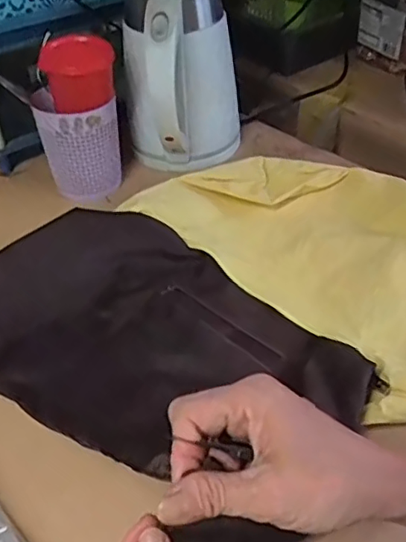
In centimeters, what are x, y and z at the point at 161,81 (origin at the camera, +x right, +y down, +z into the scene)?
(-4.5, -20.5, 61.1)

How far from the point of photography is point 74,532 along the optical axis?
0.445m

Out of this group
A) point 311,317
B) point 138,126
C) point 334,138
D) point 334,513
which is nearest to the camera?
point 334,513

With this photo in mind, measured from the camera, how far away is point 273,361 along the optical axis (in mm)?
479

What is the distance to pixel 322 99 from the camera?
0.931 metres

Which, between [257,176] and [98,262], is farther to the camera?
[257,176]

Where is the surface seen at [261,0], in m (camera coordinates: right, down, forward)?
(0.098, -0.458, 0.949)

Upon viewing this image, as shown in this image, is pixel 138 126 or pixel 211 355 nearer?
pixel 211 355

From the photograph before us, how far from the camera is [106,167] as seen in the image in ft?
2.264

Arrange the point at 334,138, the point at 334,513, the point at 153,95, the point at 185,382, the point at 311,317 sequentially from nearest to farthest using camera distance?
the point at 334,513
the point at 185,382
the point at 311,317
the point at 153,95
the point at 334,138

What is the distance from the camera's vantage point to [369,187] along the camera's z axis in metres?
0.647

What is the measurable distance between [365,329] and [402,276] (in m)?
0.084

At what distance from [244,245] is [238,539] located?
0.345 meters

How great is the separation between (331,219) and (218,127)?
20.7 centimetres

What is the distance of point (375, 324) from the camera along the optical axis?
1.664ft

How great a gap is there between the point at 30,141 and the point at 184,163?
204mm

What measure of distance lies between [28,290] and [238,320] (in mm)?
206

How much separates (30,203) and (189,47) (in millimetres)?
264

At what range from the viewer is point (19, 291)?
55.8 cm

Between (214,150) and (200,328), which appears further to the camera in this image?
(214,150)

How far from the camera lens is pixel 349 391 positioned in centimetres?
42.4

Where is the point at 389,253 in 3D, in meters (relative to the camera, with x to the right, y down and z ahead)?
(0.189, -0.018, 0.578)

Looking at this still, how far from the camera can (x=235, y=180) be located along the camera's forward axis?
679 millimetres
